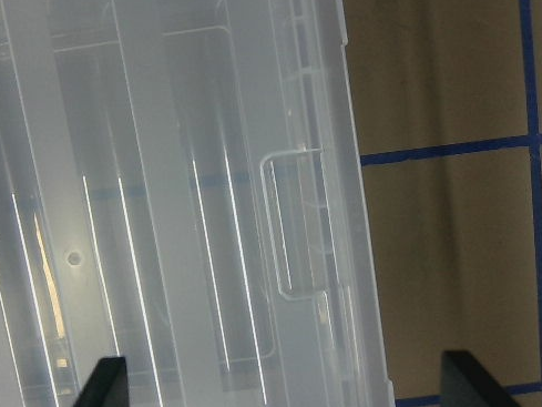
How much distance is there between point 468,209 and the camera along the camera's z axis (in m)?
0.485

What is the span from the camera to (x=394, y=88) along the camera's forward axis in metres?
0.463

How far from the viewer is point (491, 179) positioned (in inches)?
18.96

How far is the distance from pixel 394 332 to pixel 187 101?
11.53 inches

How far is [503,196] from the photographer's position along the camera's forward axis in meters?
0.485

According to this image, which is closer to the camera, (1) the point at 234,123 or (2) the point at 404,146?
(1) the point at 234,123

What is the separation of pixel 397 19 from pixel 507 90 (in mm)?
118

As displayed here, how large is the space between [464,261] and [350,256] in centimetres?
22.8

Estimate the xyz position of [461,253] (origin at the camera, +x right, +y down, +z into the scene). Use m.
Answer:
(0.177, 0.046, 0.493)

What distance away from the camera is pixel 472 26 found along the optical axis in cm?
45.7

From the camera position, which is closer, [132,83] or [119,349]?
[132,83]

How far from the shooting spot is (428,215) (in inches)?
19.09

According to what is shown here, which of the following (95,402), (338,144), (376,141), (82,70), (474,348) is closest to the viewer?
(95,402)

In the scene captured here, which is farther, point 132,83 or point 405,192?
point 405,192

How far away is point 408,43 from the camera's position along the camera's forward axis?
45.7 centimetres

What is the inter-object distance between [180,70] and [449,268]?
306mm

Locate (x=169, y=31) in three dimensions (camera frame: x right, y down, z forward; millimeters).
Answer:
(-75, -127, 372)

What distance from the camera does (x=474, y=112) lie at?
47.0 centimetres

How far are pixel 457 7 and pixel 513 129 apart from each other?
0.120 m

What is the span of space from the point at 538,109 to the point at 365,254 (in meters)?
0.272

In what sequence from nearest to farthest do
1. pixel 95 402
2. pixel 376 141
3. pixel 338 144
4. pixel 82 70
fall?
pixel 95 402
pixel 338 144
pixel 82 70
pixel 376 141

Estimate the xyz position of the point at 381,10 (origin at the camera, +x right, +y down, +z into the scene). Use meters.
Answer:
(0.097, -0.169, 0.450)

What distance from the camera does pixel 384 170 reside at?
47.5cm
